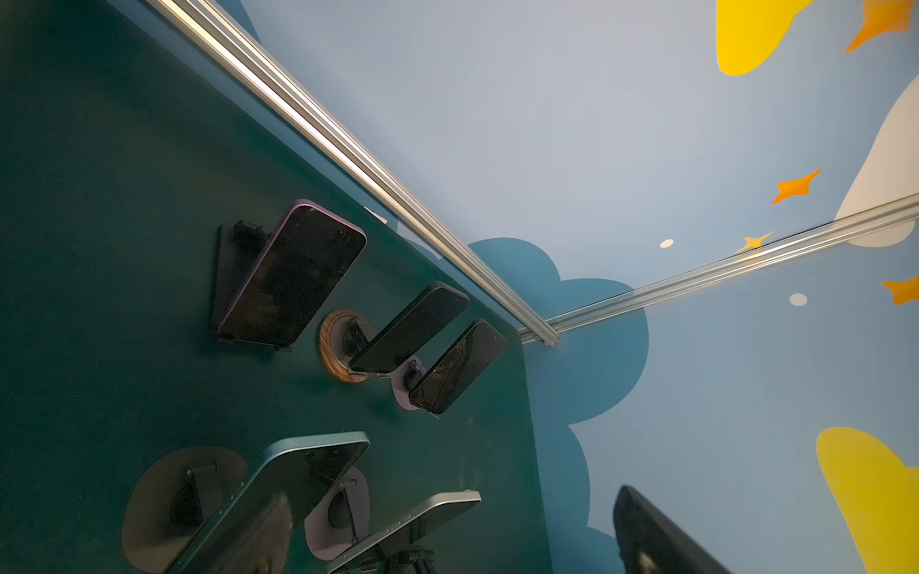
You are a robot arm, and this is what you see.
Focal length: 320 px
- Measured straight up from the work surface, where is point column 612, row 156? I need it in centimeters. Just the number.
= 35.1
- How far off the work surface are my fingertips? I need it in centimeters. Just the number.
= 27.6
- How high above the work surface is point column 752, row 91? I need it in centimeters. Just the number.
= 51.6
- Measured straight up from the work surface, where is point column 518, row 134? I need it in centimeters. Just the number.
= 25.4
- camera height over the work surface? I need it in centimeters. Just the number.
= 34.1
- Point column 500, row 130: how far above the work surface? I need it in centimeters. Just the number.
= 23.7
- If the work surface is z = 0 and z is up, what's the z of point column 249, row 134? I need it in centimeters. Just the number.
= 0.0
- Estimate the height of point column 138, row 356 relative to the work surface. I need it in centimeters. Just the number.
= 0.0
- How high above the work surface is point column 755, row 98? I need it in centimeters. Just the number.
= 52.1
